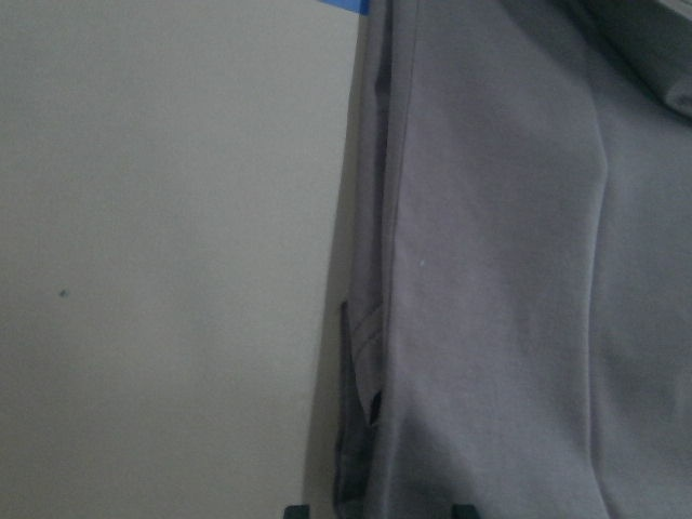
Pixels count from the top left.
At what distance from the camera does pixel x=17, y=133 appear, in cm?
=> 16.3 cm
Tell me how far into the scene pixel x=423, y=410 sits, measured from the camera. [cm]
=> 17.7 cm
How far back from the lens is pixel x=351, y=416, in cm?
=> 17.4 cm
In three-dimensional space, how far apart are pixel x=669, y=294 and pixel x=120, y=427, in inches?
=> 9.3 in
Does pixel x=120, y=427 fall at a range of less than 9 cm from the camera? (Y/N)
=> N
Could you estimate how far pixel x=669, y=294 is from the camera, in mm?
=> 232 mm
